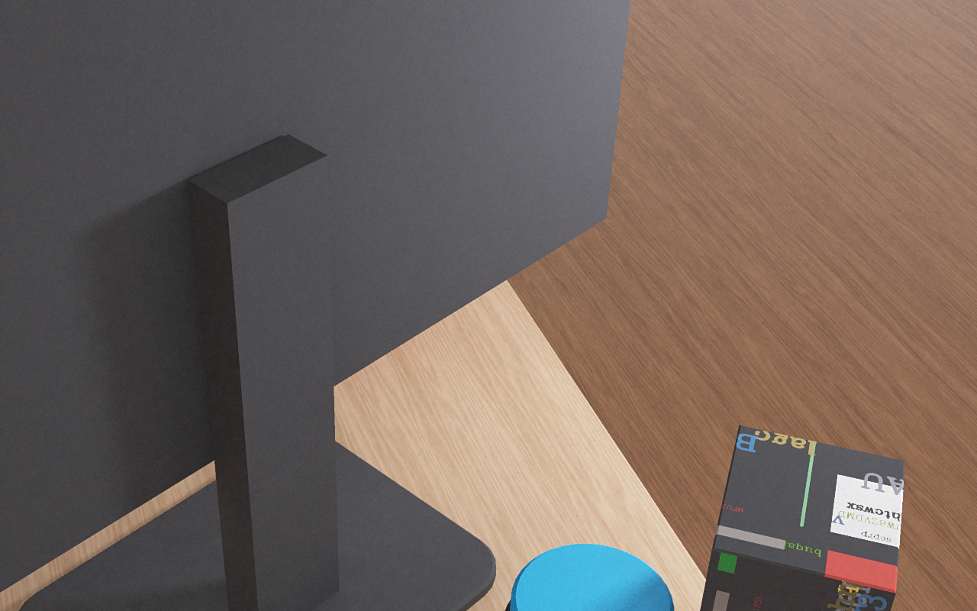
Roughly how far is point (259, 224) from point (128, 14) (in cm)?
10.5

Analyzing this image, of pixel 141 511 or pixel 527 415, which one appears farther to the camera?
pixel 527 415

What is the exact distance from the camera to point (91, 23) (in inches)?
20.31

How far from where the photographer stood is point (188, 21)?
1.804ft

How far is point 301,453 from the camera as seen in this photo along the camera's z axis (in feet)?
2.243

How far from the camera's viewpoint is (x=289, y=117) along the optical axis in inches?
24.26

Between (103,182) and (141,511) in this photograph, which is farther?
(141,511)

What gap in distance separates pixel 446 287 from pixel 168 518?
20.8 centimetres

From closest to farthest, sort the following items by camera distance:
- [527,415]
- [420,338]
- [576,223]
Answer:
[576,223], [527,415], [420,338]

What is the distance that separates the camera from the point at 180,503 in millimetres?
812

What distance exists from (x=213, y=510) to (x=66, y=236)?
296mm

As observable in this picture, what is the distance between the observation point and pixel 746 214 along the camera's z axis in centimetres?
273.5

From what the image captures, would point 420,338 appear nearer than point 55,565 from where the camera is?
No

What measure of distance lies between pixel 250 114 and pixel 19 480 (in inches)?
7.07

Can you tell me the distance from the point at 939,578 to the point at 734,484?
5.083 feet

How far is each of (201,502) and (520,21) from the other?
32.9 cm

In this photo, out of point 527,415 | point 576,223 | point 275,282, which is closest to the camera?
point 275,282

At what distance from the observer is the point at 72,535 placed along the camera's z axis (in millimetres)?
626

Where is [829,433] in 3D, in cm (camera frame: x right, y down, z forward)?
(53.5, 20.1, 222.7)

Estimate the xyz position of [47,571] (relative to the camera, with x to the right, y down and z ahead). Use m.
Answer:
(-0.242, 0.146, 0.779)

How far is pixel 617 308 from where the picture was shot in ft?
8.100

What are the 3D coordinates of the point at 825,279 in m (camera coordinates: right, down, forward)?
(0.610, -0.046, 2.569)

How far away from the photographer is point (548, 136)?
2.554 feet
